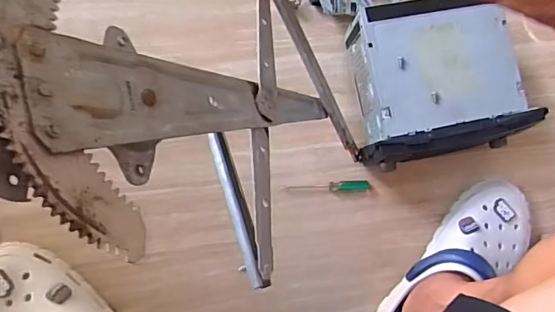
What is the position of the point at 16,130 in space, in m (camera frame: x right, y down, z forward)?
(-0.121, -0.012, 0.234)

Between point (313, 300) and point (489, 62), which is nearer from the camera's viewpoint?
point (489, 62)

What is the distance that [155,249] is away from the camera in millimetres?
622

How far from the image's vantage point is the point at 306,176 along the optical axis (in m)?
0.624

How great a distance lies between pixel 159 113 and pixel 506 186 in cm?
44.6

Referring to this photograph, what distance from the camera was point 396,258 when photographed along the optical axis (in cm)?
63.3

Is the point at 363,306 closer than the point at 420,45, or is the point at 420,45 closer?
the point at 420,45

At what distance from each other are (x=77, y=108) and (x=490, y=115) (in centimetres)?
43.1

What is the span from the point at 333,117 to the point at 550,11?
0.426 metres

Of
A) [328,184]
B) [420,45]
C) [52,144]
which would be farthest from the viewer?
[328,184]

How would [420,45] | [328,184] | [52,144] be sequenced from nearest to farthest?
[52,144]
[420,45]
[328,184]

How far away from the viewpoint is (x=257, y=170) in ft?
1.388

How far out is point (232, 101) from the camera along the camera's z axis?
409mm

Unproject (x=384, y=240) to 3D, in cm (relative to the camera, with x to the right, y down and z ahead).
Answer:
(14.4, 11.3, 62.8)

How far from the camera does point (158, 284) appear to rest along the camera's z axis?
0.619 meters

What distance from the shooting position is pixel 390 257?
632 mm

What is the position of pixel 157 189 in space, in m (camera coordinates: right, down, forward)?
(-0.151, 0.042, 0.619)

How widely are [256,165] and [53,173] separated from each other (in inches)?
7.95

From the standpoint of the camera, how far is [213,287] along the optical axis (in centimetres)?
61.7

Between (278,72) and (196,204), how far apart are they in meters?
0.201

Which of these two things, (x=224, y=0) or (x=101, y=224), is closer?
(x=101, y=224)

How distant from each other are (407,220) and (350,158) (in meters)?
0.117

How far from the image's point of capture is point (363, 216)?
0.621 meters
